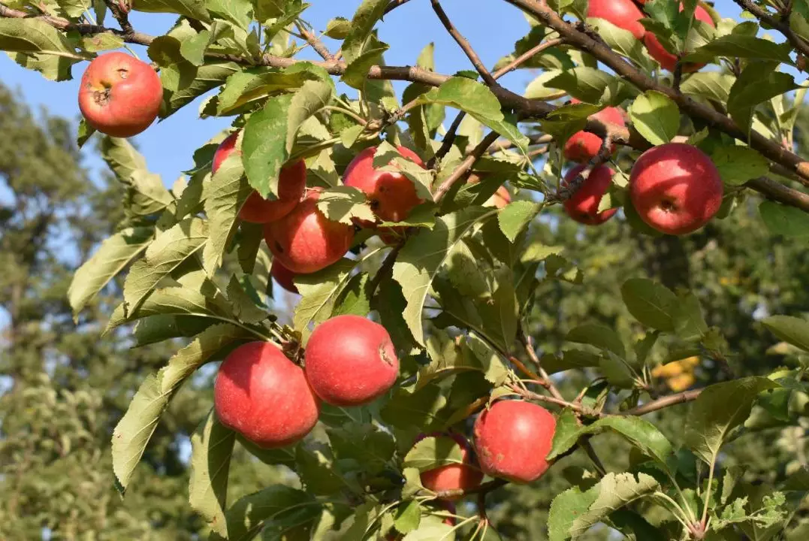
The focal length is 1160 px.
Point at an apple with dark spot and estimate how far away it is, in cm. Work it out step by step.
Location: (350, 361)
Edge pixels: (306, 346), (396, 376)
Apparent size = sqrt((396 - 306)**2 + (376 - 346)**2) = 95 px
True size ~ 6.2 cm
Depth = focal length * true size / apparent size = 1160 * 6.2 / 95 = 75.7 cm
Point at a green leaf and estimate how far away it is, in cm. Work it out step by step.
Location: (161, 398)
Edge pixels: (113, 469), (226, 324)
Apparent size = sqrt((226 - 113)**2 + (469 - 324)**2) = 184 px
True size ~ 12.6 cm
Depth = focal length * true size / apparent size = 1160 * 12.6 / 184 = 79.4 cm
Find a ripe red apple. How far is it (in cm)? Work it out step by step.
Location: (264, 396)
Edge pixels: (227, 358), (303, 436)
Apparent size = sqrt((303 - 227)**2 + (436 - 358)**2) = 109 px
True size ~ 7.3 cm
Depth = focal length * true size / apparent size = 1160 * 7.3 / 109 = 77.7 cm
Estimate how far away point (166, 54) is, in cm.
76.8
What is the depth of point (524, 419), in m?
0.840
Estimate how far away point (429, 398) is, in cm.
87.6
